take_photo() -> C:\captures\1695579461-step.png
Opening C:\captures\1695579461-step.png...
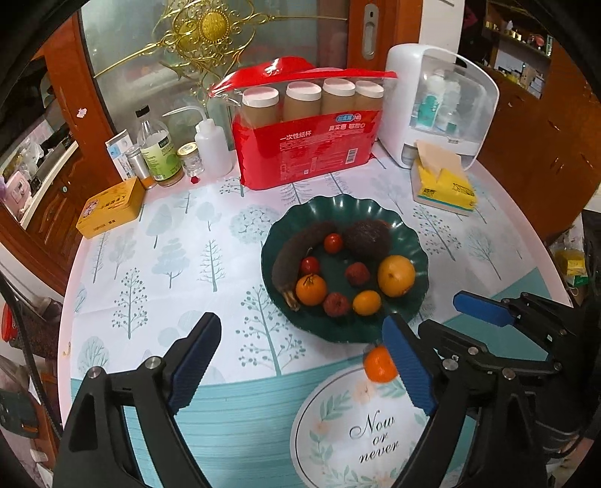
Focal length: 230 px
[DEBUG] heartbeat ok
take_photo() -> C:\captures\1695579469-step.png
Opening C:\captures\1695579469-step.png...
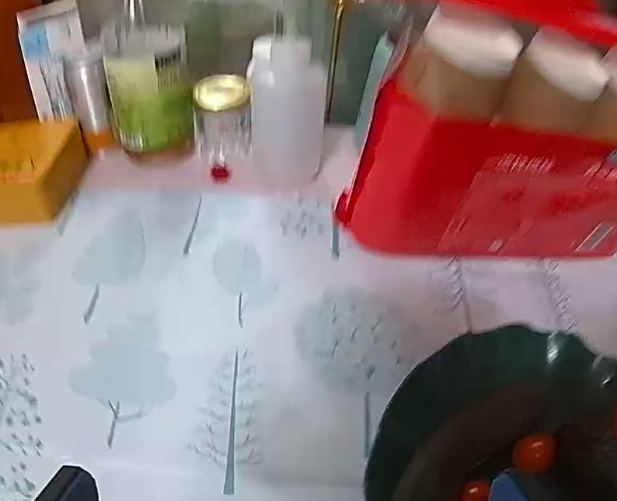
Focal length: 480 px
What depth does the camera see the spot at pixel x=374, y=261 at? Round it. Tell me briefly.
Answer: Depth: 37 cm.
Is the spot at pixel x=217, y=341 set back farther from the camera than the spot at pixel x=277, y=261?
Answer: No
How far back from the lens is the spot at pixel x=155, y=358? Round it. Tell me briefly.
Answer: Close to 30 cm.
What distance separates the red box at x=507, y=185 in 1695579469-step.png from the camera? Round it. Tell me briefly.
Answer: It's about 30 cm away.
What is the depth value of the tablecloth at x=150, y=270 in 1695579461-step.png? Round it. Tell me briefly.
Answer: Around 33 cm.
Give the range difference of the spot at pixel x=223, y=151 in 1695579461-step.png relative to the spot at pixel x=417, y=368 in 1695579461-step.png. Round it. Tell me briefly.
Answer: 35 cm farther.
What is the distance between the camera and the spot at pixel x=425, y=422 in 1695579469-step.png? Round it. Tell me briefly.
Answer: Close to 26 cm.
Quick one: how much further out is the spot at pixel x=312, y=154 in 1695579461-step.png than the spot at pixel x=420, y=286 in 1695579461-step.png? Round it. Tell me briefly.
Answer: About 10 cm.
